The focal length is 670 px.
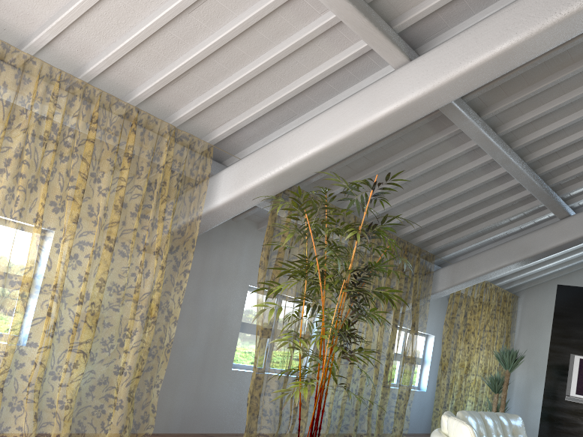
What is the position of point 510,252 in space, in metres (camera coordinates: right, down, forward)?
(2.83, 0.45, 8.48)

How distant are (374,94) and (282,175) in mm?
1000

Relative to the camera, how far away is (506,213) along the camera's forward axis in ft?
27.5

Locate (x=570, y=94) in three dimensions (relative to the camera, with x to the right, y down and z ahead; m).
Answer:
(2.58, -1.15, 6.08)

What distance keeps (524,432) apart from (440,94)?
11.9 ft

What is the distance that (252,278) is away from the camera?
738 cm

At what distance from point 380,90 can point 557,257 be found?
6.72 m

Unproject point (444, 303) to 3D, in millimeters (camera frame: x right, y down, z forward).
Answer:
(2607, 1444, 11213)

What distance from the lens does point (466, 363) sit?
19521 millimetres

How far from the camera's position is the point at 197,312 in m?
6.75

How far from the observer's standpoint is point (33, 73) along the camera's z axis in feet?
34.6

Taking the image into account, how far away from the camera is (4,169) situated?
10.2 meters

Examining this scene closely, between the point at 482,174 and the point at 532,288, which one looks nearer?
the point at 482,174

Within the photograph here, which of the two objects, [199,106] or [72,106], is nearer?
[199,106]

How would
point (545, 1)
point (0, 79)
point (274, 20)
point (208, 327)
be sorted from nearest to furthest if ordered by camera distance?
point (545, 1) → point (274, 20) → point (208, 327) → point (0, 79)

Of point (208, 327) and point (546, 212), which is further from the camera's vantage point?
point (546, 212)

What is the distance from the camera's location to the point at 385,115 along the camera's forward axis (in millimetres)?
4859

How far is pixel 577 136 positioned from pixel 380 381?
6435 millimetres

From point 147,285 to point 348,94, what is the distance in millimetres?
5098

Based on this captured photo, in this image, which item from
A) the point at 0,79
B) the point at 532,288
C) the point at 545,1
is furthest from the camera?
the point at 532,288

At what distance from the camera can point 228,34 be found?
457cm

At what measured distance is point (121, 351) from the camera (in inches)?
369

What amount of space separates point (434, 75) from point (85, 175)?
13521mm
